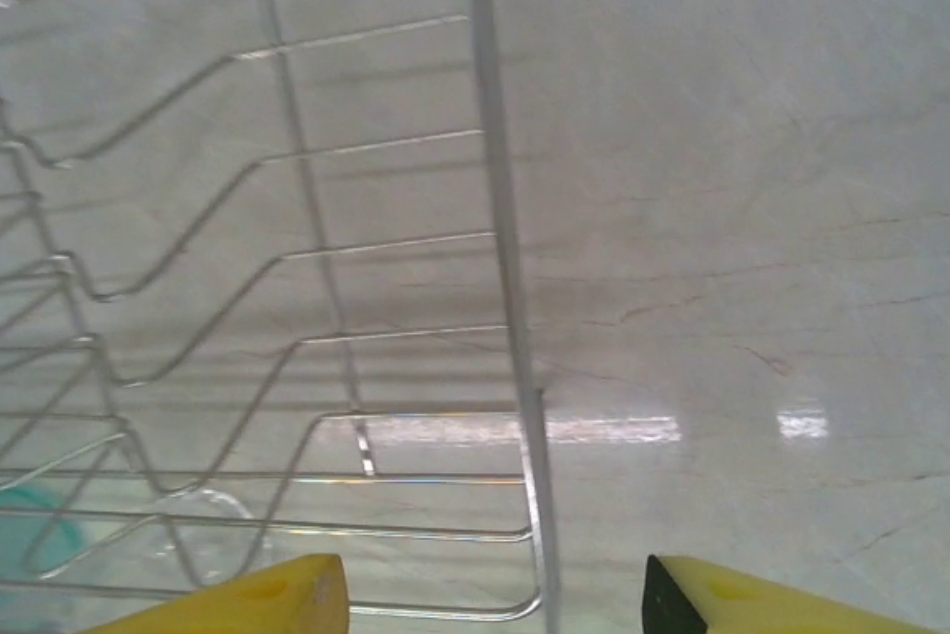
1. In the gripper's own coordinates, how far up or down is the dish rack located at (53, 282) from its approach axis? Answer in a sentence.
The up/down offset of the dish rack located at (53, 282) from the tool axis, in gripper coordinates, is 1.0 inches down.
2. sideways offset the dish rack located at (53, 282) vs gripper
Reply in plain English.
7.4 inches left to line up with the dish rack located at (53, 282).
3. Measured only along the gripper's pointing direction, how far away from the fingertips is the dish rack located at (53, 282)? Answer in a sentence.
I'd say 7.5 inches.
